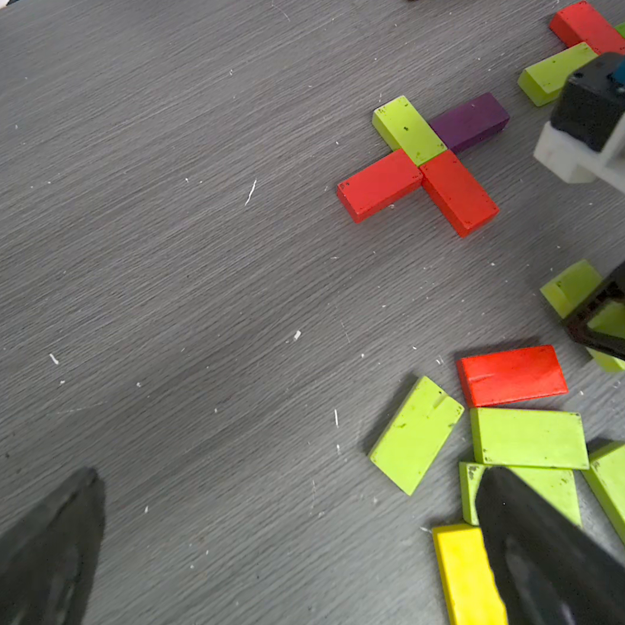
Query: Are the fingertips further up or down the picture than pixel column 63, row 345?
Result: Down.
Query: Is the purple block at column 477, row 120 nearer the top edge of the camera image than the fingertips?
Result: Yes.
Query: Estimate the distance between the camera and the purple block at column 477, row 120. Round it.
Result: About 12 inches.
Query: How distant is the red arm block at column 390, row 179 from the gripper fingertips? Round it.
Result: About 10 inches.
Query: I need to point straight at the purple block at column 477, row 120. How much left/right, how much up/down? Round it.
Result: Right 6 inches, up 2 inches.
